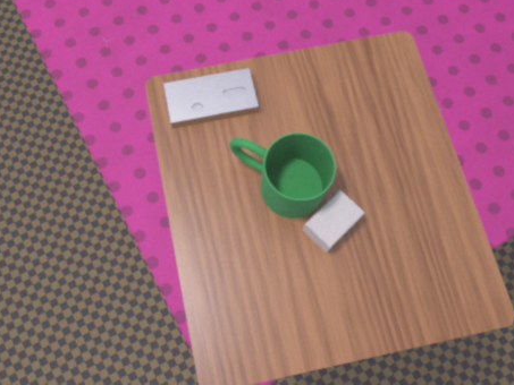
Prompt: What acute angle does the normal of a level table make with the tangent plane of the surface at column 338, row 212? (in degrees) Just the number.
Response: 90

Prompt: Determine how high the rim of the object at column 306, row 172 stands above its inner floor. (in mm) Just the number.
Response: 66

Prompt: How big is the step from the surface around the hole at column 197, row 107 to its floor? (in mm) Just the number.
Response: 5

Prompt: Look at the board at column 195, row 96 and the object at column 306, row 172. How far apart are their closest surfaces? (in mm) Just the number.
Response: 48

